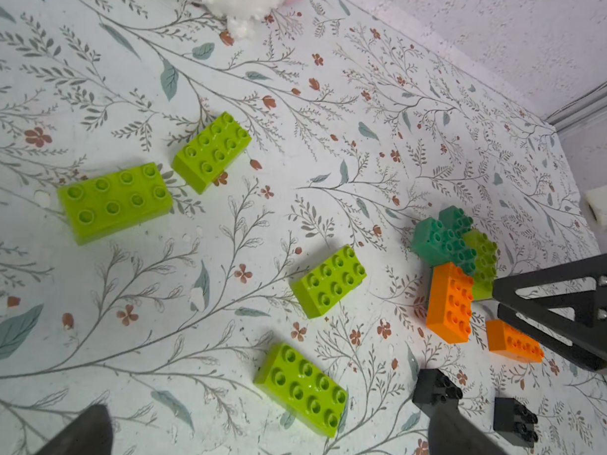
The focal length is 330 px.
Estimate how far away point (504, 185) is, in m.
0.513
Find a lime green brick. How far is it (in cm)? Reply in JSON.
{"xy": [299, 387], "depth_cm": 22.7}
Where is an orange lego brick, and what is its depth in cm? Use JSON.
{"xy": [451, 290], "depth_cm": 31.7}
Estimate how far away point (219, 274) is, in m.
0.251
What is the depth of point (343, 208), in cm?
33.3
